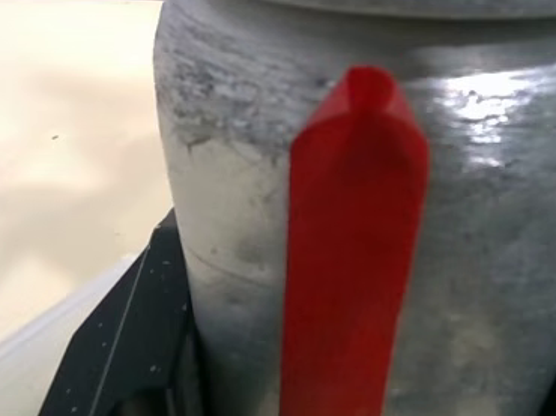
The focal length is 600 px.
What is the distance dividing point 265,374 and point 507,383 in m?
0.024

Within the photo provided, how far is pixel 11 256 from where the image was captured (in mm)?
303

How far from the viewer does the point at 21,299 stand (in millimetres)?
276

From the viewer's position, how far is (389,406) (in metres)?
0.059

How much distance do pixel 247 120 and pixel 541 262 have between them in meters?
0.030

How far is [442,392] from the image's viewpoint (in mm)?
58

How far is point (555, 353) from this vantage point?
6.0 centimetres

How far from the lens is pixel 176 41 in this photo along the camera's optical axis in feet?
0.194

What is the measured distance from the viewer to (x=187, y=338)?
63 mm

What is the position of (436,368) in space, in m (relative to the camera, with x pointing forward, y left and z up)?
(0.056, -0.015, -0.015)

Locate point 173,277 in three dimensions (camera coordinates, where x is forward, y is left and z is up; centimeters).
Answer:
(7.0, 1.2, -0.8)

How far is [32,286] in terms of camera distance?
0.930 ft

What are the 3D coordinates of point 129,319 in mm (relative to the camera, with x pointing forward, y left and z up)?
(66, 16, -12)

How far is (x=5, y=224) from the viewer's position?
0.324 m
